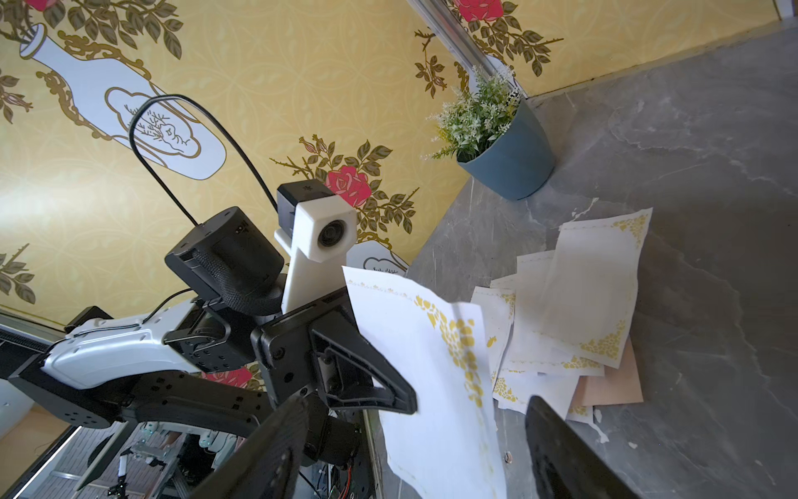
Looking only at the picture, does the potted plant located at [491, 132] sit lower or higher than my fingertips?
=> In the picture, the potted plant located at [491, 132] appears higher than the fingertips.
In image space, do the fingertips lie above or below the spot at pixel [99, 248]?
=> In the 2D image, the fingertips are below the spot at pixel [99, 248].
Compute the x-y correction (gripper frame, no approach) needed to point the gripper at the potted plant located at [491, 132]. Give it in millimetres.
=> It's 121 millimetres to the right and 49 millimetres up in the gripper's frame.
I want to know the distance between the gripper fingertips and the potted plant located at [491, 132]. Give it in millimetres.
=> approx 409 millimetres
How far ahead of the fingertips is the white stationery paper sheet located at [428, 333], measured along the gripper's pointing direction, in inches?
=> About 1.4 inches, forward only.
